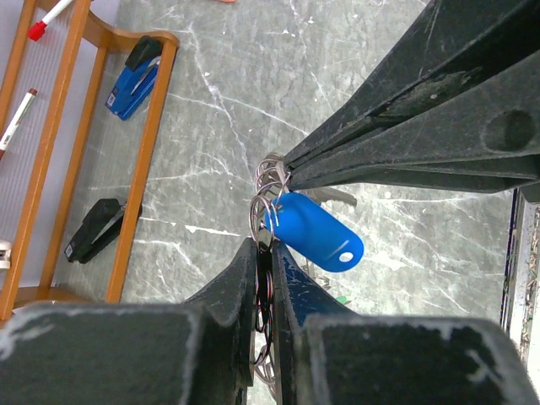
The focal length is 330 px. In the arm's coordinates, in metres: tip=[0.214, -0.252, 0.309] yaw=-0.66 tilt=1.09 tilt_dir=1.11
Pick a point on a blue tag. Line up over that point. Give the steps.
Blue tag: at (306, 228)
Where the gripper would land: (360, 259)
Error right in the picture: about 0.019 m (measured in the arm's xy plane; from this camera angle, the point appears left of the landing spot)
Error up in the picture: about 0.007 m
Picture right, in the arm's axes = (cos(yaw), sin(yaw)) = (cos(-0.66), sin(-0.66)) = (0.790, -0.613)
Picture up, in the arm's axes = (-sin(yaw), cos(yaw)) = (0.613, 0.790)
Move = error right * picture right + error up * picture up = 0.019 * (0.790, -0.613) + 0.007 * (0.613, 0.790) = (0.019, -0.006) m
Goal = tip + move = (0.214, -0.252) + (0.019, -0.006) = (0.233, -0.258) m
Distance to move = sqrt(0.019^2 + (-0.006)^2) = 0.01992 m
Lined up already (within 0.02 m)? 0.01992 < 0.02, so yes
